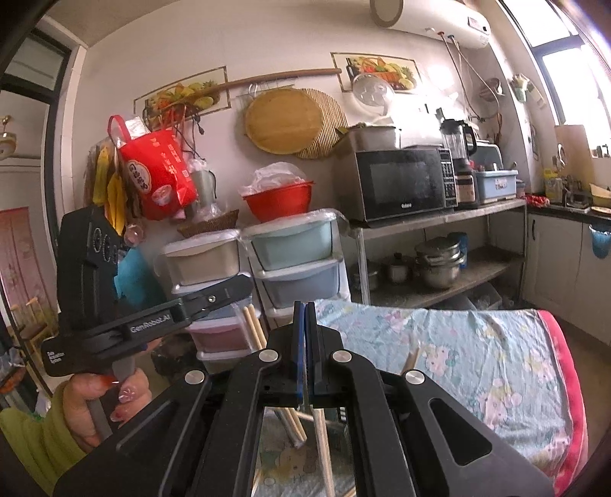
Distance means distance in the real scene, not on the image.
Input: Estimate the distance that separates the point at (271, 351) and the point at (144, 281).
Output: Best guess: 121cm.
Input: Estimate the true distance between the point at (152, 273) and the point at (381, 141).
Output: It's about 125cm.
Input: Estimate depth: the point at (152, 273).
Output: The camera is 107cm from the point at (152, 273).
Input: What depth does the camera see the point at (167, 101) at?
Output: 92cm or so.
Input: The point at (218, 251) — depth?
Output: That's 81cm.
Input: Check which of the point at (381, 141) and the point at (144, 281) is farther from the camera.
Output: The point at (144, 281) is the more distant one.
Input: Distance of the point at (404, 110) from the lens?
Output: 108cm.
